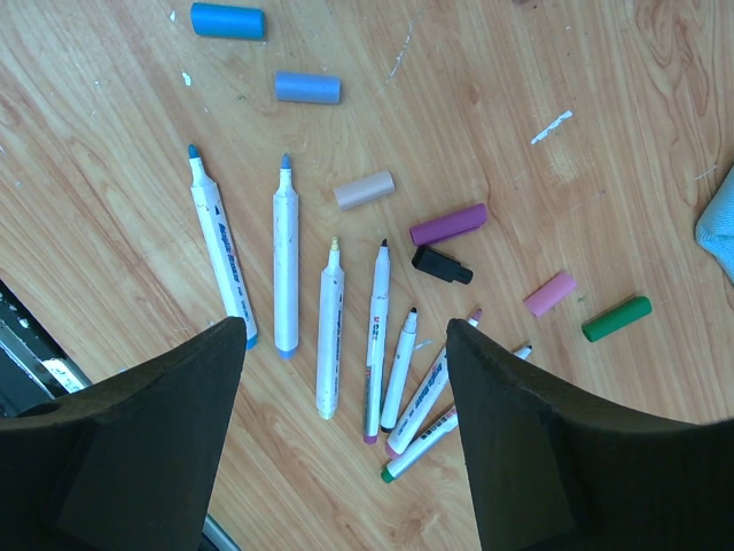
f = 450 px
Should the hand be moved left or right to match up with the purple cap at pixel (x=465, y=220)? right
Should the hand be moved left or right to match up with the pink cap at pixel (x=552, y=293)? right
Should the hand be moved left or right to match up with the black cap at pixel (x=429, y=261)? right
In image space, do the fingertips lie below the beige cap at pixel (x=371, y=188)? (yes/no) yes
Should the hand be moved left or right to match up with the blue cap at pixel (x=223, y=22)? left
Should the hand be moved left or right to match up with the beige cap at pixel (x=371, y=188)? right
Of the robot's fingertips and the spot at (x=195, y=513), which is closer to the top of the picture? the robot's fingertips
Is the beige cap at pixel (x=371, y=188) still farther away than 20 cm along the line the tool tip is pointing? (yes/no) no
